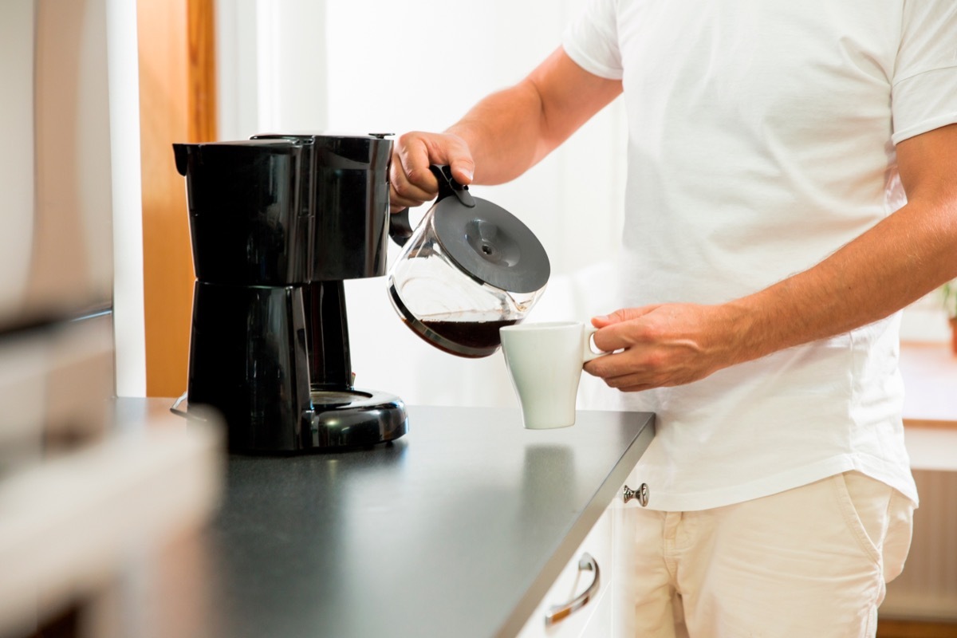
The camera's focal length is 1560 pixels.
Tell me the distance from the camera to the black coffee maker. I need it in feet.
~4.9 ft
At what distance from the camera does the white ceramic mug appear? I need it in feet.
~5.0 ft
Could you work out the distance between the white ceramic mug at (547, 368) and the black coffee maker at (285, 287)? I need it in feet.
~0.9 ft
What's the depth of the spot at (135, 310) in this frame? I need it in feet.
~6.4 ft
How far does the spot at (120, 68) lie from the point of view of this shot? I need it in feet.
~6.2 ft
What depth would a depth sensor at the camera report for the spot at (96, 347)? I need it in feet.
~6.0 ft
